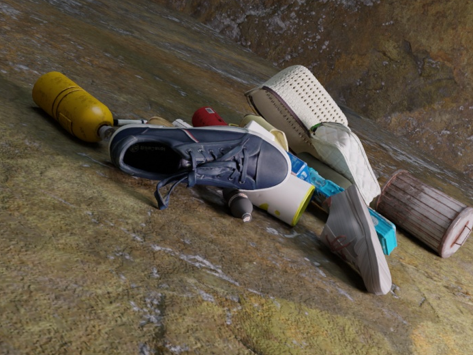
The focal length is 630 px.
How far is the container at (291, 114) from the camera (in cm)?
152.2
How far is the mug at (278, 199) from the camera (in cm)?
112.5
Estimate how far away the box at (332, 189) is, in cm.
124.5
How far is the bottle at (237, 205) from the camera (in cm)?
104.4
